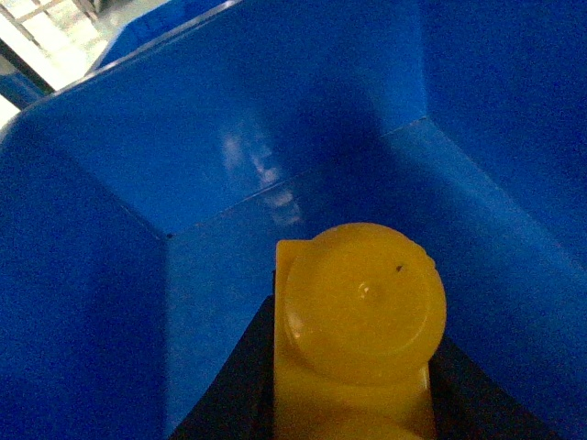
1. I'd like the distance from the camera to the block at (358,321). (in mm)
About 64 mm from the camera.
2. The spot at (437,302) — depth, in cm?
Its depth is about 6.7 cm.
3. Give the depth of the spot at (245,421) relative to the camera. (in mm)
Around 61 mm.
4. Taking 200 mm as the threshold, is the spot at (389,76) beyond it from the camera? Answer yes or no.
Yes
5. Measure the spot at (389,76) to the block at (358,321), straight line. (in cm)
31.5 cm
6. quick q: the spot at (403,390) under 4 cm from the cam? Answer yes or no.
No
